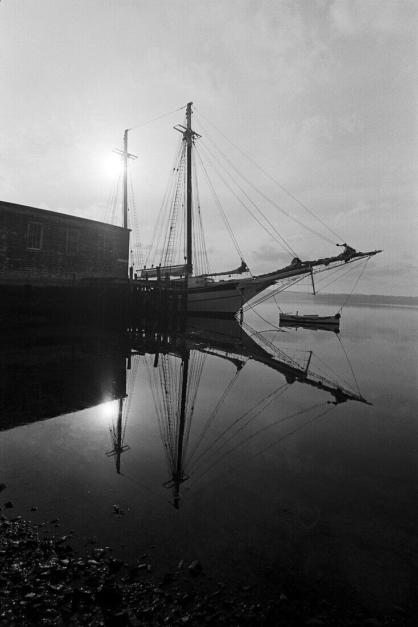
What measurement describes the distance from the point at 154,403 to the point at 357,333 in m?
27.4

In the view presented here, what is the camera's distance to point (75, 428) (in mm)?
5980

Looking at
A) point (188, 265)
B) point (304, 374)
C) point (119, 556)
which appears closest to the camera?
point (119, 556)

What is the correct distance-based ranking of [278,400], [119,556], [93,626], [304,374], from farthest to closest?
[304,374], [278,400], [119,556], [93,626]

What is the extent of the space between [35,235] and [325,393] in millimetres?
21366

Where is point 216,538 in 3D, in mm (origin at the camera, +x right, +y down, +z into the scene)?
(86, 2519, 3363)

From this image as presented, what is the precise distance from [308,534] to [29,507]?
338 cm

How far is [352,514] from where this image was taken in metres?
3.96

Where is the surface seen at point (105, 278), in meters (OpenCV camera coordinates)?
(-7.95, -2.68, 22.94)

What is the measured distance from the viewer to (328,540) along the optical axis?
3.46 metres

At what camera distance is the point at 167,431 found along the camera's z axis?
20.6 feet

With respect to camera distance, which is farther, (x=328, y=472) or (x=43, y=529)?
(x=328, y=472)

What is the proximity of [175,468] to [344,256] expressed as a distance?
22.6 m

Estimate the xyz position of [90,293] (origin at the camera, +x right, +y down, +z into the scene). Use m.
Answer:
(-8.87, -1.47, 22.52)

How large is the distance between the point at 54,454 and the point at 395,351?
67.7 ft

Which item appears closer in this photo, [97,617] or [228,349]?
[97,617]

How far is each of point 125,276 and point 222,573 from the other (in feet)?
88.0

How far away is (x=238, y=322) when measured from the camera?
34875mm

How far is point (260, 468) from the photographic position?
200 inches

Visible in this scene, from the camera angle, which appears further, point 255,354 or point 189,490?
point 255,354

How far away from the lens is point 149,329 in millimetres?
21016

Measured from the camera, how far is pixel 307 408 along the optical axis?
841 centimetres

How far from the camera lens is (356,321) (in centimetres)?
4744
